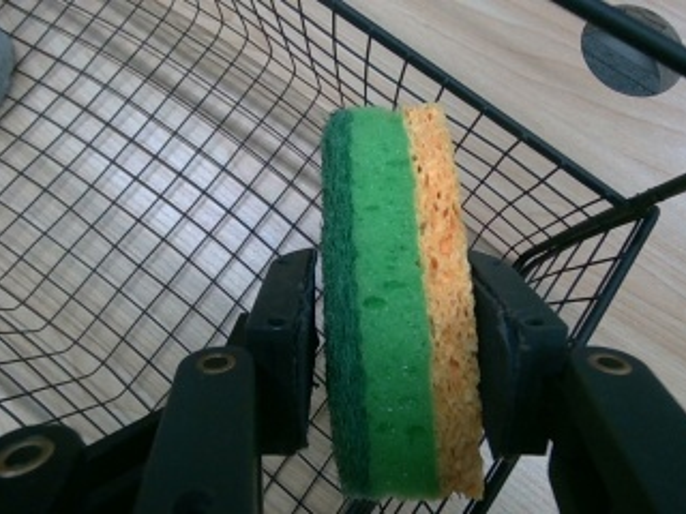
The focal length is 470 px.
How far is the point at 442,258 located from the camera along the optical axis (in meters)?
0.079

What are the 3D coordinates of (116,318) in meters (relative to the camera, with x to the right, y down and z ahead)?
(-0.087, 0.024, 0.179)

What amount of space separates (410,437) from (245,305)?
0.119 meters

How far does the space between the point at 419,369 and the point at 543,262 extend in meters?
0.121

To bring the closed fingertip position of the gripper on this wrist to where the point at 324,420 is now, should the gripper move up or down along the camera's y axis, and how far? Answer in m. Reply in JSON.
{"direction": "down", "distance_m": 0.053}

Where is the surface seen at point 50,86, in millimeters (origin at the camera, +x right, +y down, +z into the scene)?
(-126, -74, 200)

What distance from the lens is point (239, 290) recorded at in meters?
0.183

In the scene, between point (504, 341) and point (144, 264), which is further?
point (144, 264)

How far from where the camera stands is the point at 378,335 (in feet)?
0.246

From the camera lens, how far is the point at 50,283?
0.593 ft

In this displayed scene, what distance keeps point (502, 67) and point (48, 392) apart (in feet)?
0.758

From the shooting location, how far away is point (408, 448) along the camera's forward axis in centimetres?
7.3

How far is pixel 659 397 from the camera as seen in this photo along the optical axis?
0.062 meters

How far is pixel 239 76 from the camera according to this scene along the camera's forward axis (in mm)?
203

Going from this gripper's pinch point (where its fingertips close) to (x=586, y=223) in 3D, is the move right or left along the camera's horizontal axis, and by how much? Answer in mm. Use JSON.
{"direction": "right", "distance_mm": 63}

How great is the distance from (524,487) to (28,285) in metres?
0.203

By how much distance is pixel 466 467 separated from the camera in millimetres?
74

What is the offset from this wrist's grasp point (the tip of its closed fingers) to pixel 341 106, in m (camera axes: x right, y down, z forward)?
(-0.010, -0.073, 0.085)

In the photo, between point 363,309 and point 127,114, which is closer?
point 363,309

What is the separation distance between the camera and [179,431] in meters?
0.057

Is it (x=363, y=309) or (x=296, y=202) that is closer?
(x=363, y=309)

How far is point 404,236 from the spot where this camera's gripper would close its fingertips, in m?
0.036

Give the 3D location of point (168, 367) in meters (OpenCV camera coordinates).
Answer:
(-0.066, 0.042, 0.175)

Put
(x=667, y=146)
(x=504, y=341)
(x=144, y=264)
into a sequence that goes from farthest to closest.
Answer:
(x=667, y=146) > (x=144, y=264) > (x=504, y=341)

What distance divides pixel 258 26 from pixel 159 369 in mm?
145

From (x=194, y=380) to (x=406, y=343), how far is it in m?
0.033

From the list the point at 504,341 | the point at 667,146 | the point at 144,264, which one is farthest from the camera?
the point at 667,146
